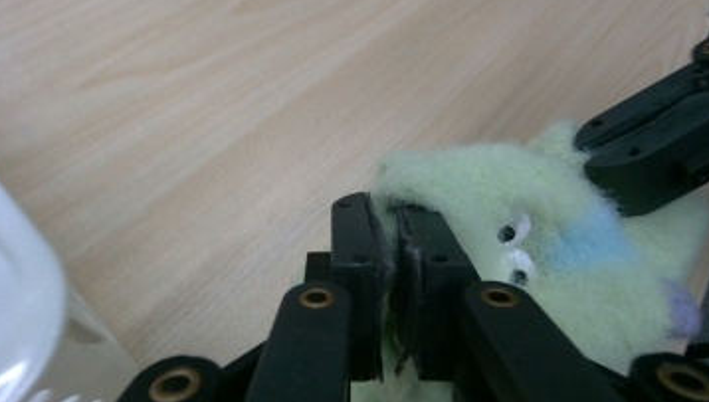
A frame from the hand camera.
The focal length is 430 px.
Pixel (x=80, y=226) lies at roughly 6.1 inches from the camera.
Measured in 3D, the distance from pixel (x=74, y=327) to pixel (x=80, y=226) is 3.7 inches.
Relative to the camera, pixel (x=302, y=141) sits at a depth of 7.4 inches.
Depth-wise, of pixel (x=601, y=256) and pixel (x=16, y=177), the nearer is pixel (x=601, y=256).
